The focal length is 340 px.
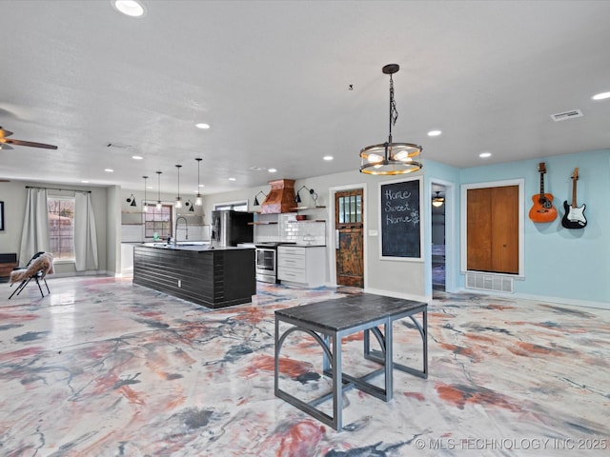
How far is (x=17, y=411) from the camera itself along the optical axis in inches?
87.7

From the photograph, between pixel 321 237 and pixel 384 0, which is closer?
pixel 384 0

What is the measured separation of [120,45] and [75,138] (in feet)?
9.50

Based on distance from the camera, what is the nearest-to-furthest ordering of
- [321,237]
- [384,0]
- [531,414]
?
[384,0] → [531,414] → [321,237]

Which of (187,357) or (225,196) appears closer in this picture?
(187,357)

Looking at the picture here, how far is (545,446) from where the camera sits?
189cm

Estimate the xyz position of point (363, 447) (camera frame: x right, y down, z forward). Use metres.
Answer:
(0.32, 1.19, 1.88)

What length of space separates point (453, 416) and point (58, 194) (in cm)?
1035

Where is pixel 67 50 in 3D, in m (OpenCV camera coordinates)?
(-1.59, -1.19, 2.30)

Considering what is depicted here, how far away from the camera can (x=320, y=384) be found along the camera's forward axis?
2.65 meters

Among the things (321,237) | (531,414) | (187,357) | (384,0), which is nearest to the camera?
(384,0)

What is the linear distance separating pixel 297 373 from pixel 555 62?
3.05 m

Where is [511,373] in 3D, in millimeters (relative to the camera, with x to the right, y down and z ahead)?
(1696, 1195, 2830)

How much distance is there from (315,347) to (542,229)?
4566mm

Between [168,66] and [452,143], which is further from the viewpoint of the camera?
[452,143]

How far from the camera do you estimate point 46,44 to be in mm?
2219

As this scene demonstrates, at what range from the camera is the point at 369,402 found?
237 cm

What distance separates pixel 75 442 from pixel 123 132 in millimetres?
3454

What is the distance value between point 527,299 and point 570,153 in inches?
95.9

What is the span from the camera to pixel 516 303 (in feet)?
18.2

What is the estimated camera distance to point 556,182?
555cm

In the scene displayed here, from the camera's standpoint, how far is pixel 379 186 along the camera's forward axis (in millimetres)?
6363

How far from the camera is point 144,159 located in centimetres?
582
